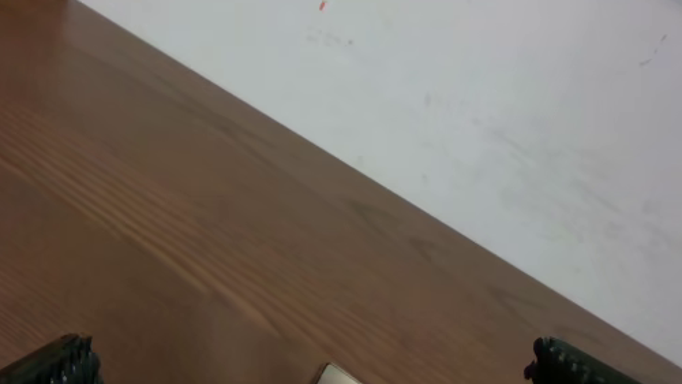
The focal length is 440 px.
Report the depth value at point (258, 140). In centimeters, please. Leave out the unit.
55.1
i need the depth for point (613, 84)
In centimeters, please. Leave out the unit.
51.6
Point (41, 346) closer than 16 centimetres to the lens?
No.
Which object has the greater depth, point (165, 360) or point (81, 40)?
point (81, 40)
